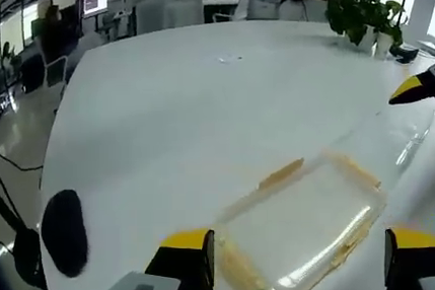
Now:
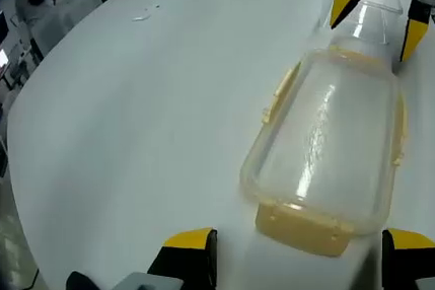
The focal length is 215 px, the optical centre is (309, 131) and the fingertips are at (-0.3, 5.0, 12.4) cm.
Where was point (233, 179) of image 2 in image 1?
[212, 216]
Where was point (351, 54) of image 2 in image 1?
[355, 169]
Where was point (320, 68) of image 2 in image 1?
[324, 171]
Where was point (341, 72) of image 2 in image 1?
[339, 180]
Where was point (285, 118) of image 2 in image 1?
[272, 194]
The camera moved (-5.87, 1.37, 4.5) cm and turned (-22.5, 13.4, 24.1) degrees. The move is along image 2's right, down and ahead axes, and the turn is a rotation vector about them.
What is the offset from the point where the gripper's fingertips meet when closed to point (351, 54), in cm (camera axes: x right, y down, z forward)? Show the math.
Same point in image 1: (355, 169)
Lens distortion: small
Without the rotation = (355, 169) rotated by (22.5, -13.4, -24.1) degrees = (299, 74)
Disparity in x = 299 - 351 = -52 px
Pixels from centre = 299 - 309 = -10 px
Depth = (focal length · move right - pixels from centre · move ahead) / disparity = (215 · (-5.87) - (-10) · 4.5) / (-52) = (-1262.05 - (-45)) / (-52) = -1217.05 / (-52) = 23.4 cm
Right of the camera ≈ 4.8 cm
Down from the camera ≈ -8.9 cm
From the fingertips = (right, down, depth) - fingertips = (4.8, -8.9, 23.4) - (-0.3, 5.0, 12.4) = (5.1, -13.9, 11.0) cm
Between the fingers? no
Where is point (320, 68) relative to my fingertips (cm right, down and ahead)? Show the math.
Same point in image 1: (324, 171)
Lens distortion: small
Without the rotation = (324, 171) rotated by (22.5, -13.4, -24.1) degrees = (271, 89)
Disparity in x = 271 - 320 = -49 px
Pixels from centre = 271 - 309 = -38 px
Depth = (focal length · move right - pixels from centre · move ahead) / disparity = (215 · (-5.87) - (-38) · 4.5) / (-49) = (-1262.05 - (-171)) / (-49) = -1091.05 / (-49) = 22.3 cm
Right of the camera ≈ 1.2 cm
Down from the camera ≈ -6.7 cm
From the fingertips = (right, down, depth) - fingertips = (1.2, -6.7, 22.3) - (-0.3, 5.0, 12.4) = (1.5, -11.7, 9.9) cm
Between the fingers? no
